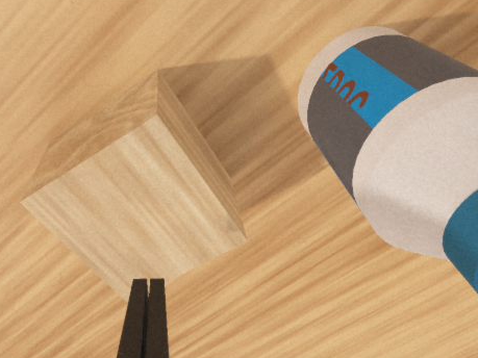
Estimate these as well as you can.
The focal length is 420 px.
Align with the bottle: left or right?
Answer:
right
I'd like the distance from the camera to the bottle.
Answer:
~10.4cm
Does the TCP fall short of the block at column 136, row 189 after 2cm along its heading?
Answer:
yes
